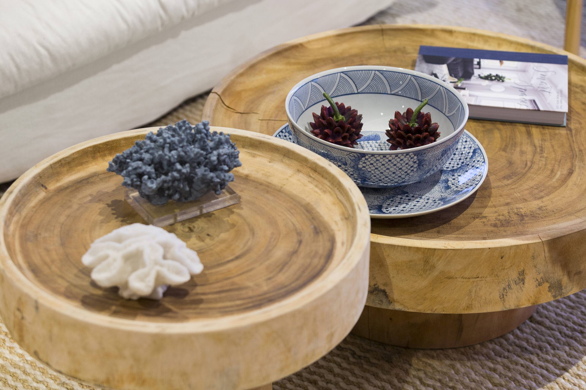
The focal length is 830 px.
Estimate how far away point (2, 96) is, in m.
1.796
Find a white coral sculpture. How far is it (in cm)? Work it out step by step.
Pixel: (141, 261)
Opposite edges: (81, 258), (201, 263)
Span in the image = √((201 − 81)² + (263 − 258)²) = 120 px
True span ≈ 15.5 cm
Depth = focal length × true span ÷ span in the image = 830 × 15.5 ÷ 120 = 107.2 cm
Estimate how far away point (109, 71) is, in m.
2.041
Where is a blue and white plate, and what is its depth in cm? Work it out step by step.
Pixel: (429, 187)
Opposite edges: (273, 134), (482, 180)
Span in the image = √((482 − 273)² + (180 − 134)²) = 214 px
True span ≈ 35.7 cm
Depth = focal length × true span ÷ span in the image = 830 × 35.7 ÷ 214 = 138.5 cm
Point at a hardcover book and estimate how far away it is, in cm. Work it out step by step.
Pixel: (503, 82)
Opposite edges: (417, 59), (567, 99)
Span in the image = √((567 − 417)² + (99 − 59)²) = 155 px
True span ≈ 31.4 cm
Depth = focal length × true span ÷ span in the image = 830 × 31.4 ÷ 155 = 168.1 cm
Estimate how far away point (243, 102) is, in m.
1.663
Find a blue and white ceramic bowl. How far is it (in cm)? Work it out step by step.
Pixel: (376, 118)
Opposite edges: (285, 104), (460, 136)
Span in the image = √((460 − 285)² + (136 − 104)²) = 178 px
True span ≈ 31.9 cm
Depth = focal length × true span ÷ span in the image = 830 × 31.9 ÷ 178 = 148.7 cm
